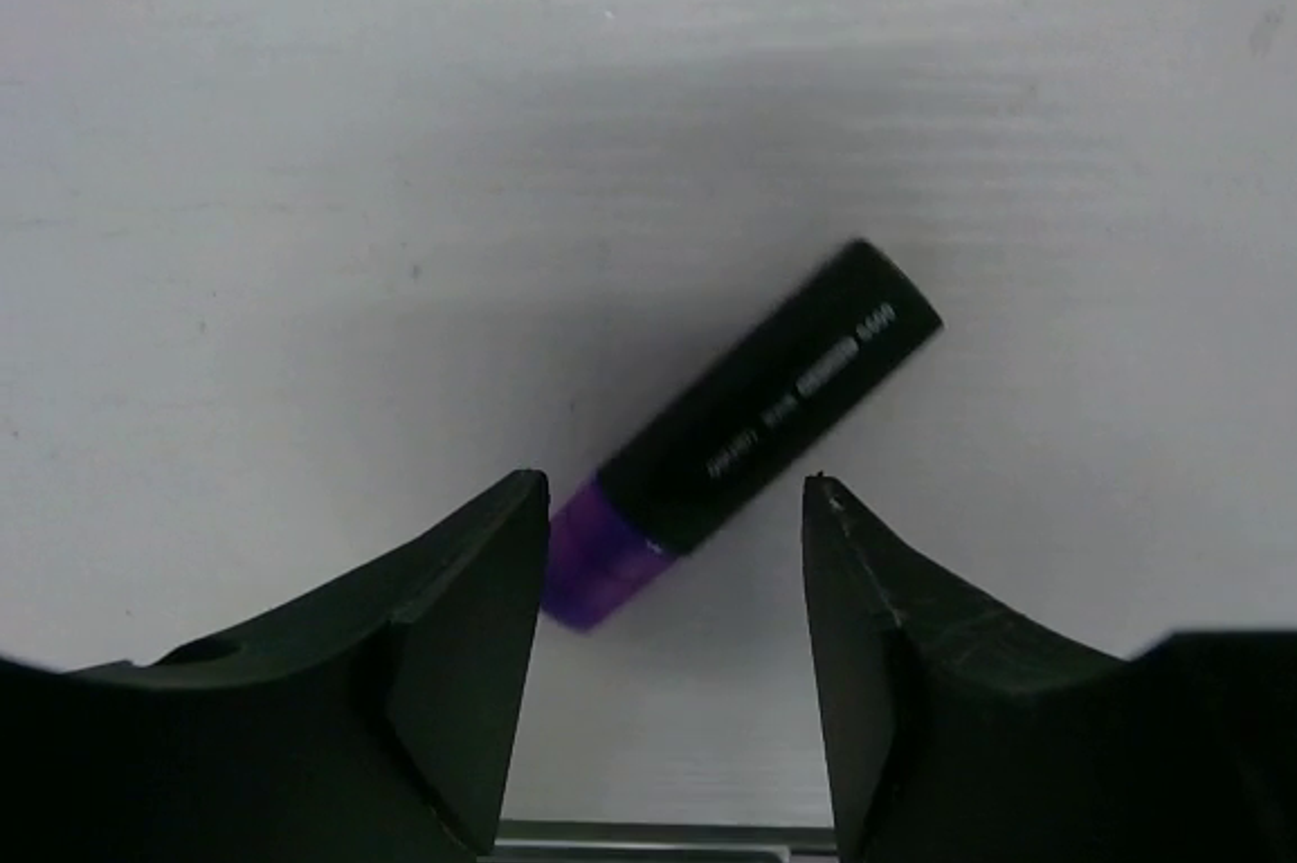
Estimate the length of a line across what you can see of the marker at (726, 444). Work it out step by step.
Real span ≈ 2.5 cm
Edges: (681, 394), (764, 485)
Apparent span = √((764 − 681)² + (485 − 394)²) = 123 px
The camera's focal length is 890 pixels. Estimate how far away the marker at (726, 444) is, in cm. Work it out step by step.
Depth = focal length × real span ÷ apparent span = 890 × 2.5 ÷ 123 = 18.1 cm
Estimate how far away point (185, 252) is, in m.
0.178
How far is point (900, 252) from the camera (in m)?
0.169
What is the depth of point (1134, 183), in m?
0.160
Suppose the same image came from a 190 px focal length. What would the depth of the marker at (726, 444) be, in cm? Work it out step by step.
Depth = focal length × real span ÷ apparent span = 190 × 2.5 ÷ 123 = 3.9 cm
